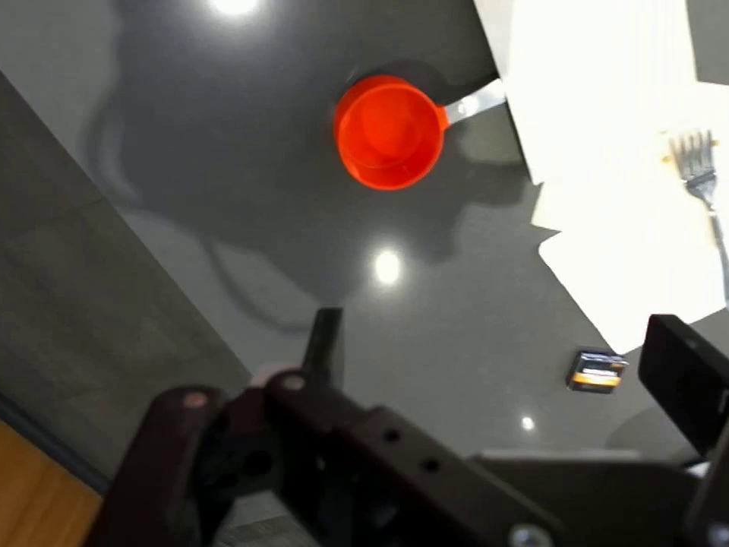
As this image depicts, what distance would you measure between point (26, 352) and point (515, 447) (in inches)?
74.90

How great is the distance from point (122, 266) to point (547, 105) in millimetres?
1570

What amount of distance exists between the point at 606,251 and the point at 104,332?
1.796 m

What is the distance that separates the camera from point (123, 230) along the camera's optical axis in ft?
5.338

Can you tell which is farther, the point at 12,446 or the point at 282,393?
the point at 12,446

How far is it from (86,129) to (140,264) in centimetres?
134.3

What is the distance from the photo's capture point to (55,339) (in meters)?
1.938

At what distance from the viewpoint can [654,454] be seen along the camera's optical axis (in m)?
0.633

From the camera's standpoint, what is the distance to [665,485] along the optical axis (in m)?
0.087

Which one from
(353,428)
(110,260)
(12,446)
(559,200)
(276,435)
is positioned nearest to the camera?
(353,428)

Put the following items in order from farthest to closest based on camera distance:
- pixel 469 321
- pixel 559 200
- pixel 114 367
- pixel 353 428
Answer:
pixel 114 367, pixel 469 321, pixel 559 200, pixel 353 428

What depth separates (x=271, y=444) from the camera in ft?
0.376

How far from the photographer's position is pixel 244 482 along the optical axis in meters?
0.115

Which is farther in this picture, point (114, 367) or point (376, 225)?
point (114, 367)

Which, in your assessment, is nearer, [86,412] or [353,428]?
[353,428]

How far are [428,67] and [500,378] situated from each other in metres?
0.325

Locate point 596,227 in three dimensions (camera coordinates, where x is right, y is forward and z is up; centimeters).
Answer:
(19.0, 44.7, 3.8)

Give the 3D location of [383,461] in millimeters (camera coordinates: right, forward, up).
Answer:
(3, 85, -29)

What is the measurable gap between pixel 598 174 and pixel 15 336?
2.055 meters

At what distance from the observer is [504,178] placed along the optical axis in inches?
17.11

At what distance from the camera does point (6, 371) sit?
2.057 meters

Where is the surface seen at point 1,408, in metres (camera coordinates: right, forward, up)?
(-1.369, 2.182, -0.510)

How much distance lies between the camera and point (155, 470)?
0.090 meters
